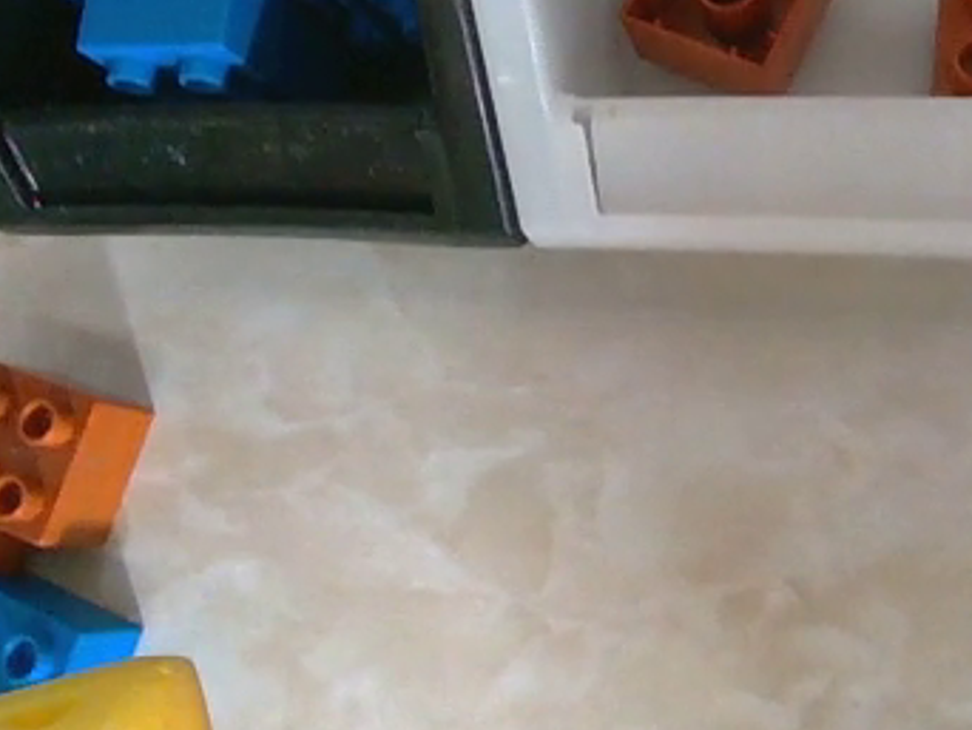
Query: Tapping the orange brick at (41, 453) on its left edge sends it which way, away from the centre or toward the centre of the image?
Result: Toward the centre
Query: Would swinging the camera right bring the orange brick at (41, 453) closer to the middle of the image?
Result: No
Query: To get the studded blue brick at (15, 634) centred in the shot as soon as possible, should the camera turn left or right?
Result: Left
